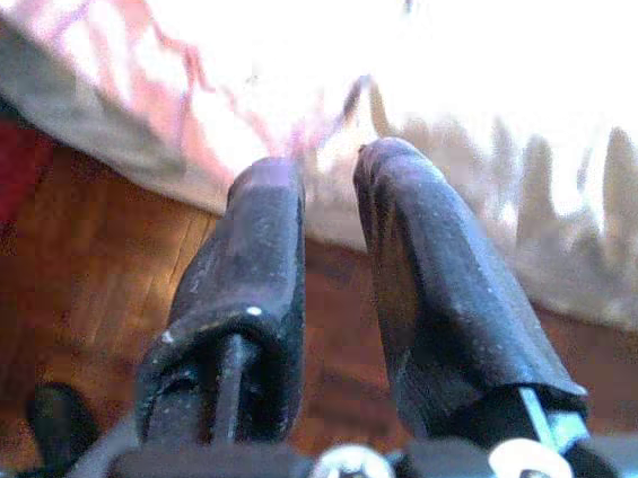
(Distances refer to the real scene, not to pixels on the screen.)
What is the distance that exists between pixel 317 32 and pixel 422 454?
0.699 ft

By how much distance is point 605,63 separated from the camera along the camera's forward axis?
0.238 meters

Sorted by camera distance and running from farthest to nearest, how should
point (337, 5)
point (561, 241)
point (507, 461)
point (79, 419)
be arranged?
point (79, 419), point (561, 241), point (337, 5), point (507, 461)

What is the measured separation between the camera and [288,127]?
243 mm

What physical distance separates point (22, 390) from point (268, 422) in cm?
74.7

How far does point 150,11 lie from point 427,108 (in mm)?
146

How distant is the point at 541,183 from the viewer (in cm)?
25.5

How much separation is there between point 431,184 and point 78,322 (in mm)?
709

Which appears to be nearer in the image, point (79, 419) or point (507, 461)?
point (507, 461)

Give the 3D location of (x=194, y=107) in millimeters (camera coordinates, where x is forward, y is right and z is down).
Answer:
(234, -65, -69)

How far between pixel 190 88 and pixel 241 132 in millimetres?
33

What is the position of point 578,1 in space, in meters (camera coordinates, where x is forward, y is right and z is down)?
(0.234, 0.137, -0.126)

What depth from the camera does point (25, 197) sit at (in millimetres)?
648

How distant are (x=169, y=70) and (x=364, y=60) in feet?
0.326

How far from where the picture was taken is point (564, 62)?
0.237 metres

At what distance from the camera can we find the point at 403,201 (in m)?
0.069

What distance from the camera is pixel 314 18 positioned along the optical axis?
0.221 m

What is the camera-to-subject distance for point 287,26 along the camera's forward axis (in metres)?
0.220

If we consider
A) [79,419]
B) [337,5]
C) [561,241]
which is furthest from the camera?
[79,419]

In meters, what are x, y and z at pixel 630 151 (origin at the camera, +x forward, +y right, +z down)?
(0.244, 0.171, -0.048)

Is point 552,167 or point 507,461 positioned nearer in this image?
point 507,461

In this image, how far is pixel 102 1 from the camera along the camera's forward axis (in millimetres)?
206

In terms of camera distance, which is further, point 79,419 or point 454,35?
point 79,419
